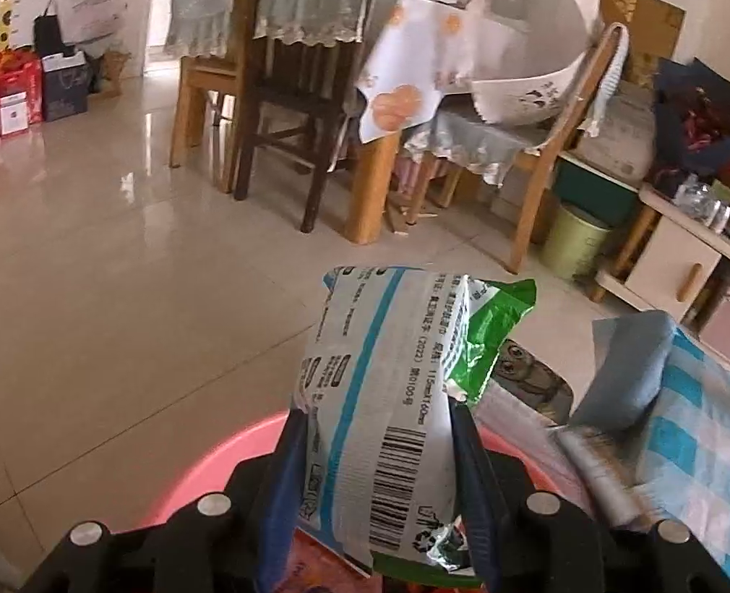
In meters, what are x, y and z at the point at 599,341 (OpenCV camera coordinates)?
(0.345, 0.065, 0.585)

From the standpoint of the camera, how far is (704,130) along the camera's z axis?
1.02m

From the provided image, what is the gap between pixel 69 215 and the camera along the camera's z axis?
128.0cm

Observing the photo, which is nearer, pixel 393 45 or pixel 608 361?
pixel 608 361

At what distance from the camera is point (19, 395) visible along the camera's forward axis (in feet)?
2.35

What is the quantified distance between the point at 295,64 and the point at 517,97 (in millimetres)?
655

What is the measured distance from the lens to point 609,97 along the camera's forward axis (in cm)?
118.1

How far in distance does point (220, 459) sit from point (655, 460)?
0.34m

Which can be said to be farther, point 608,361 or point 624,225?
point 624,225

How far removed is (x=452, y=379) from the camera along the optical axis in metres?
0.12

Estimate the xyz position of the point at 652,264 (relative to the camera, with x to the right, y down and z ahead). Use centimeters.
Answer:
(94.8, -11.3, 124.2)

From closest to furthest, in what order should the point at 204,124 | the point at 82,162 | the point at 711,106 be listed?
the point at 711,106, the point at 82,162, the point at 204,124

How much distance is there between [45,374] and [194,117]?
4.657 feet

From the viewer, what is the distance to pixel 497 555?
0.221ft

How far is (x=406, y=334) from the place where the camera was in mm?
117

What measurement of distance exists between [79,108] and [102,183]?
1272mm

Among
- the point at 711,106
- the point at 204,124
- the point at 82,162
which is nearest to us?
the point at 711,106

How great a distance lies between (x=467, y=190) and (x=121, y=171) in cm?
149.4

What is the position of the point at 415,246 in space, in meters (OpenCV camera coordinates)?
(0.169, -0.170, 1.484)

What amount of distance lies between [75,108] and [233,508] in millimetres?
3027

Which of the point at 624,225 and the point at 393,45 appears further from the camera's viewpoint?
the point at 624,225

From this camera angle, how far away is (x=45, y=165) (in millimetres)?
1572

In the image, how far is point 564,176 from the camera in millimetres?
1427
